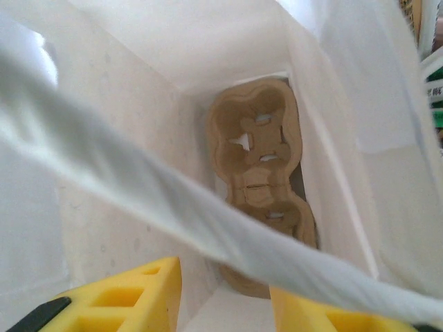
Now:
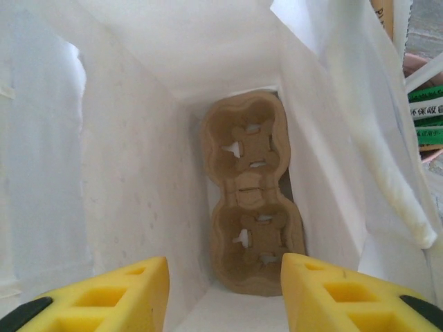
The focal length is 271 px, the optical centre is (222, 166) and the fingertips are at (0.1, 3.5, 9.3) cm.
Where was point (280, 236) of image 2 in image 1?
[292, 235]
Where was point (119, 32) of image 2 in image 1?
[100, 17]
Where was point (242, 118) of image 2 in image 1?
[251, 108]
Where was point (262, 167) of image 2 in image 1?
[273, 160]
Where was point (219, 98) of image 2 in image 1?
[226, 87]
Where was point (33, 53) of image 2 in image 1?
out of view
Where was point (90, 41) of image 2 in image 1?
[63, 29]
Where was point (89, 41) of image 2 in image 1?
[63, 29]
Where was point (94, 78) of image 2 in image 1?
[71, 70]
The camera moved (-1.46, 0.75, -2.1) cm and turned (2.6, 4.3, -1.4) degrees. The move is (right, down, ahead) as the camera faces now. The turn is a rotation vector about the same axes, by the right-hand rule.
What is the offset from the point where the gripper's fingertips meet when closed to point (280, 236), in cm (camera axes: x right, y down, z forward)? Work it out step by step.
In image 1: (292, 235)
Lens distortion: small
With the camera's turn undone = (292, 235) rotated by (-2.6, -4.3, 1.4) degrees = (270, 248)
Shift in y = 248 − 236 = 12 px
Pixels from centre = 248 − 166 = 82 px
Depth = (focal length × move down − pixels from centre × move ahead) / shift = (271 × 0.75 − 82 × (-2.1)) / 12 = (203.25 − (-172.2)) / 12 = 375.45 / 12 = 31.3 cm
Right of the camera = (x − centre x) × depth / focal length = (280 − 222) × 31.3 / 271 = 6.7 cm
Down from the camera = (y − centre y) × depth / focal length = (236 − 166) × 31.3 / 271 = 8.1 cm
From the fingertips = (right, down, depth) − fingertips = (6.7, 8.1, 31.3) − (0.1, 3.5, 9.3) = (6.6, 4.6, 22.0) cm
Between the fingers? no
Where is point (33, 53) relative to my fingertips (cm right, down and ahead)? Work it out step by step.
In image 1: out of view, so can't triangulate
Depth by eye ≈ 12.8 cm
Right of the camera = (x − centre x) × depth / focal length = (33 − 222) × 12.8 / 271 = -8.9 cm
Down from the camera = (y − centre y) × depth / focal length = (53 − 166) × 12.8 / 271 = -5.3 cm
From the fingertips = (right, down, depth) − fingertips = (-8.9, -5.3, 12.8) − (0.1, 3.5, 9.3) = (-9.0, -8.8, 3.5) cm
Between the fingers? no
